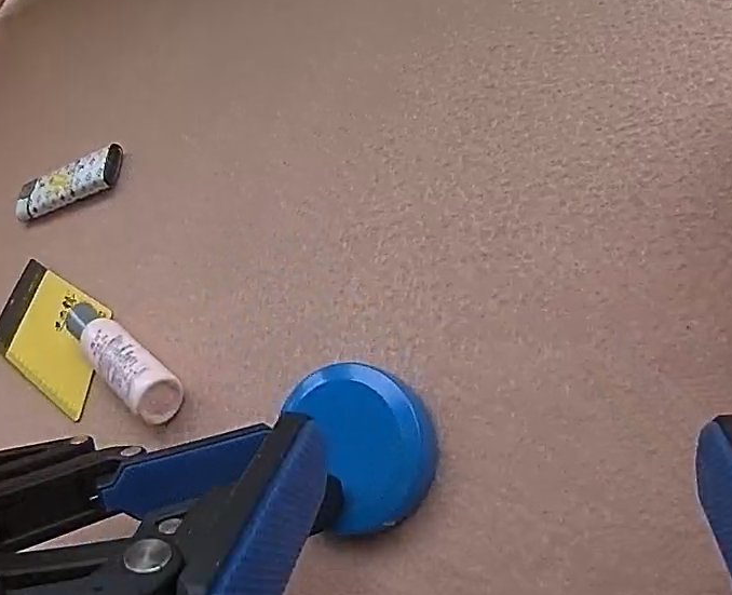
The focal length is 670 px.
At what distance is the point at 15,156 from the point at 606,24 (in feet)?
1.090

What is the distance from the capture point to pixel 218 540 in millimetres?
81

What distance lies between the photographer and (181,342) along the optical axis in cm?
23.0

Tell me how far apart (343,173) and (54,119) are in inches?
8.76

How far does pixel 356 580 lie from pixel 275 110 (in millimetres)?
171

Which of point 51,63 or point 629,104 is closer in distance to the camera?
point 629,104

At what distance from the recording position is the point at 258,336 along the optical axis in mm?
214

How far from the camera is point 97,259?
27.3cm

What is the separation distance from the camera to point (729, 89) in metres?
0.165

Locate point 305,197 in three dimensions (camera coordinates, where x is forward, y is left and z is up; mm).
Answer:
(226, 21, 34)

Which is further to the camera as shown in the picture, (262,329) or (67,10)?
(67,10)

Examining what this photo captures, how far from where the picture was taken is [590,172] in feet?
0.584

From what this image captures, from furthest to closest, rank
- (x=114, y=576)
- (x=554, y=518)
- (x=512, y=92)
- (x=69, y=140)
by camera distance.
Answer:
(x=69, y=140)
(x=512, y=92)
(x=554, y=518)
(x=114, y=576)

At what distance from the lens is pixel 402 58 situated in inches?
8.98

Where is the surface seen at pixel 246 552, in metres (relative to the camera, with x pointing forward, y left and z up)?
(0.080, 0.016, -0.032)

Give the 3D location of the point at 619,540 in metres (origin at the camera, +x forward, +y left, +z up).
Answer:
(0.142, -0.057, -0.059)

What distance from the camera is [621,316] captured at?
6.30 inches

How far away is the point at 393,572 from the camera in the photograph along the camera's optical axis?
0.166 m

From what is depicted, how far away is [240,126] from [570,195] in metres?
0.139

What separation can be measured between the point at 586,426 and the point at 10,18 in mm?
548

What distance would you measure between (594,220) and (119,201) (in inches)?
8.03

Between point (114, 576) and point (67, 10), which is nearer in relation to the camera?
point (114, 576)

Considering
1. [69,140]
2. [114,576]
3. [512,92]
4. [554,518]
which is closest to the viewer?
[114,576]
